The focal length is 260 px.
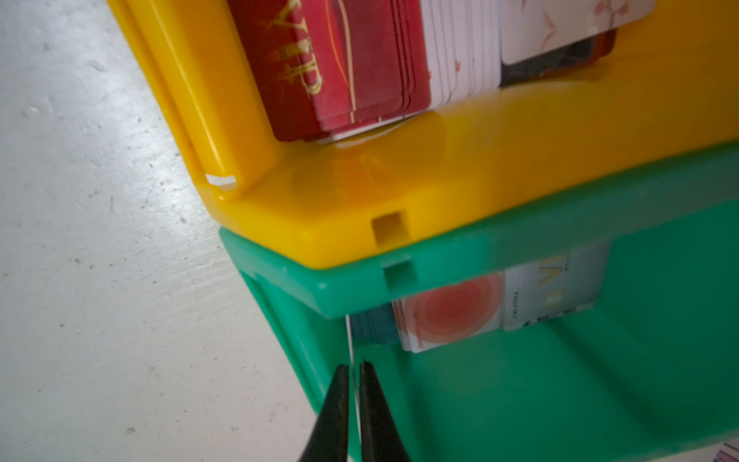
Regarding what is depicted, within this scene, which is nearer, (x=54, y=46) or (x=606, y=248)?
(x=54, y=46)

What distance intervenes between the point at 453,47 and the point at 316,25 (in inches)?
1.90

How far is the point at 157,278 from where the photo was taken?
0.138 meters

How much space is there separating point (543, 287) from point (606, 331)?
3.9 cm

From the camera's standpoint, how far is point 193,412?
0.601 ft

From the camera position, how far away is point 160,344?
156 millimetres

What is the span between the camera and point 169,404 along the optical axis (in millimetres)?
178

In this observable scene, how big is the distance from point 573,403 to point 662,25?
5.53 inches

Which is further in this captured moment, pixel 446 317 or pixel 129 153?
pixel 446 317

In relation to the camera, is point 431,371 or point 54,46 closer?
point 54,46

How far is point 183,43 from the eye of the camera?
63 mm

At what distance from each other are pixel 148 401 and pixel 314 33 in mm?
230

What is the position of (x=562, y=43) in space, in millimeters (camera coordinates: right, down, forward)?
(74, -63, 92)

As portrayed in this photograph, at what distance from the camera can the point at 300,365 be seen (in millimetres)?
127

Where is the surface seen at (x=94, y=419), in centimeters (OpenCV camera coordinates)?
(-17.9, 12.2, 17.7)

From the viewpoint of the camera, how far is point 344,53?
9.1 centimetres

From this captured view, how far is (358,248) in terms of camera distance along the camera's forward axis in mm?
51

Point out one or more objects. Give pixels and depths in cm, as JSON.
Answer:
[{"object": "green bin", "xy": [499, 399], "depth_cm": 12.4}]
